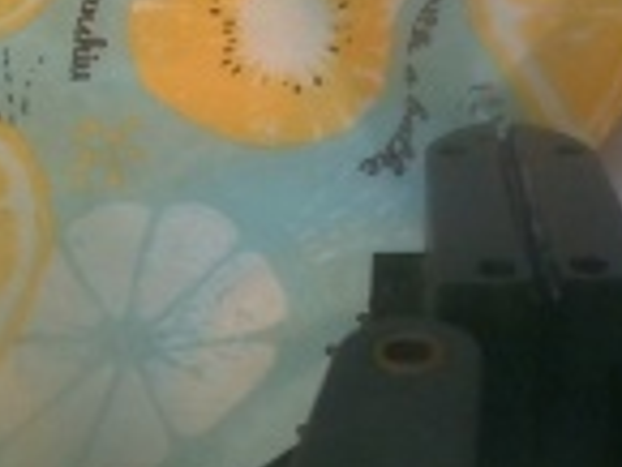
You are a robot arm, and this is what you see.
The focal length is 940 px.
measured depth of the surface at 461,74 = 11.4 cm
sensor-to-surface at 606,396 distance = 7.7 cm
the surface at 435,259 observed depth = 8.2 cm
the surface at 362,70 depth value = 12.2 cm
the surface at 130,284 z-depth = 11.2 cm
